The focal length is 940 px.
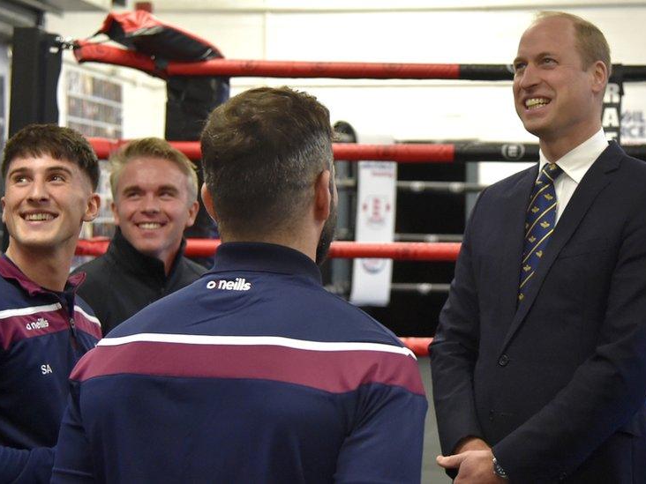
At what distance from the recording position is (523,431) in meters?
1.64

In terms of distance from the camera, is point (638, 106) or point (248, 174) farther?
point (638, 106)

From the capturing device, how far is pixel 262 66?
283 cm

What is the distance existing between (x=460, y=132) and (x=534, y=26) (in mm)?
6554

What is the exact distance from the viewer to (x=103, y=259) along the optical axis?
7.52ft

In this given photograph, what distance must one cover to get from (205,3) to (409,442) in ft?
26.9

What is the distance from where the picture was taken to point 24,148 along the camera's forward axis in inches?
69.2

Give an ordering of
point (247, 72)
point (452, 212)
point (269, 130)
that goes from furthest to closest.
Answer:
1. point (452, 212)
2. point (247, 72)
3. point (269, 130)

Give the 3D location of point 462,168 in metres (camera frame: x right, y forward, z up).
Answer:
(1.18, 7.93, 0.62)

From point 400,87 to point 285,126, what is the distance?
298 inches

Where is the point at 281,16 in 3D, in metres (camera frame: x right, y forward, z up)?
(-0.38, 8.63, 2.08)

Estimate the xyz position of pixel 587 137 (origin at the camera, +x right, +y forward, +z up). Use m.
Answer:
(0.51, 1.83, 0.20)

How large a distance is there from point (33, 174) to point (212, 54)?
50.7 inches

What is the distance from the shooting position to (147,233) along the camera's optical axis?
7.28ft

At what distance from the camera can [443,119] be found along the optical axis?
8.41 metres

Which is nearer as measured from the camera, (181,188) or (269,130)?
(269,130)

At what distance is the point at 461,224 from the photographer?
7.87 m

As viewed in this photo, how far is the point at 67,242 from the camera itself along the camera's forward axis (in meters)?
1.73

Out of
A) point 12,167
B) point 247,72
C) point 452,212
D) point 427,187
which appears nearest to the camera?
point 12,167

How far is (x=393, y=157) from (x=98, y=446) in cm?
202

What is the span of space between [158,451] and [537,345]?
3.11 ft

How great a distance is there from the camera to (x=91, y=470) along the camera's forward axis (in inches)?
39.6

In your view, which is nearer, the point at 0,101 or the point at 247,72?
the point at 247,72
